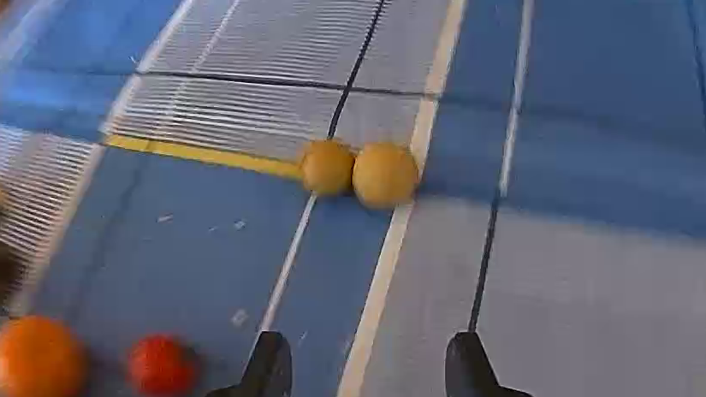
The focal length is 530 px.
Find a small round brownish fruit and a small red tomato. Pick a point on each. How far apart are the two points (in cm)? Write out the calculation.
Small round brownish fruit: pixel (385, 169), depth ≈ 20.4 cm
Small red tomato: pixel (162, 366), depth ≈ 17.7 cm
Difference across the image ≈ 11.0 cm
Depth difference = 20.4 - 17.7 = 2.7 cm
Total distance = sqrt(difference across the image^2 + depth difference^2) = sqrt(11.0^2 + 2.7^2) = 11.3 cm
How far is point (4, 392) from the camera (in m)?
0.17
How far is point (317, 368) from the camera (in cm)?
18.7
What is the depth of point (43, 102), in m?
0.29
